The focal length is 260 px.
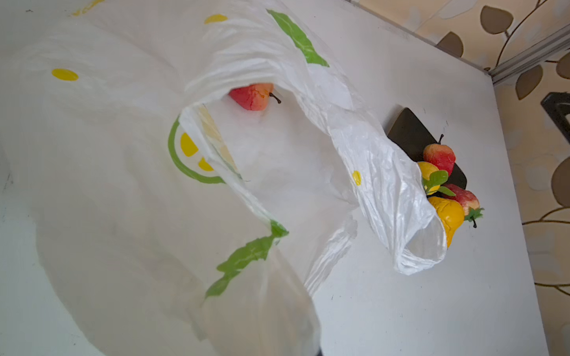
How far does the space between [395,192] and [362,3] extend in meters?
0.549

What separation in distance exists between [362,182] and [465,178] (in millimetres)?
458

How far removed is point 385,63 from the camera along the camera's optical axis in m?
0.548

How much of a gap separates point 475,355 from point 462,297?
0.089 metres

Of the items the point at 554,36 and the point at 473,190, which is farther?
the point at 554,36

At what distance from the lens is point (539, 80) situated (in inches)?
26.32

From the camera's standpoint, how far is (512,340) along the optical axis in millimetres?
491

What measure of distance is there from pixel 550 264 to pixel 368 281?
53.7 cm

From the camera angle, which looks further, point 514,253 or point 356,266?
point 514,253

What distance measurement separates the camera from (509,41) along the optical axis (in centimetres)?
65.4

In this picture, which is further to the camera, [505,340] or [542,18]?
[542,18]

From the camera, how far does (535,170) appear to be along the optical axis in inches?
25.53

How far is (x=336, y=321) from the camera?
0.363 m

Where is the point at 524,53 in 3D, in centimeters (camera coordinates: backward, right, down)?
(-67.8, 64.3, -31.3)

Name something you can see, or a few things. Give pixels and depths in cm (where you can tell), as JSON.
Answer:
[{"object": "plastic bag", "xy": [123, 188]}, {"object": "counter", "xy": [429, 332], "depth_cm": 41.8}]

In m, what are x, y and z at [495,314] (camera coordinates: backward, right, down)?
(-0.490, 0.408, 0.247)

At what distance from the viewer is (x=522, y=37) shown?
0.642 metres

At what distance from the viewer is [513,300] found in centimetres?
52.1
